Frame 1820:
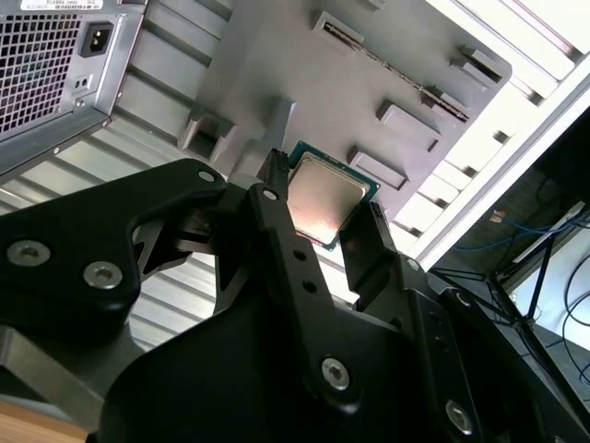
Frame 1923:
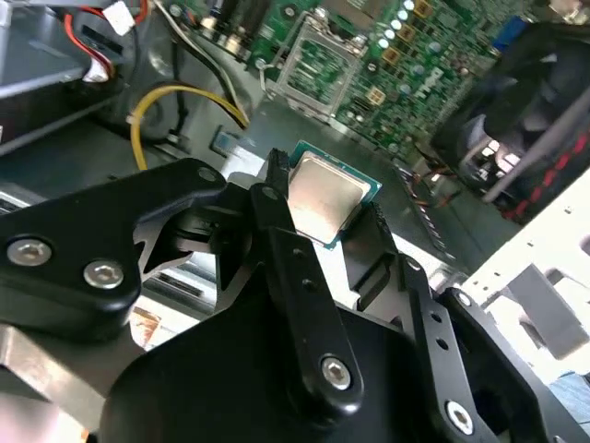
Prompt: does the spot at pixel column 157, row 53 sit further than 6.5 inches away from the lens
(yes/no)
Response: yes

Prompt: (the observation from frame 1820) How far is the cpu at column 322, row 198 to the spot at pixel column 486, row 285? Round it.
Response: 54 inches

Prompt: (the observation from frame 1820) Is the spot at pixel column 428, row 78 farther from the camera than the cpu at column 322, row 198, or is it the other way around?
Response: the spot at pixel column 428, row 78

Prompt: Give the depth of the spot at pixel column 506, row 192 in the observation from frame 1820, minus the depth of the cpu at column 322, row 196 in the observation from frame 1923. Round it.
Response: 44 inches

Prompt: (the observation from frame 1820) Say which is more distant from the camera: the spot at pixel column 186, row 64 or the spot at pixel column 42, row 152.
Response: the spot at pixel column 186, row 64

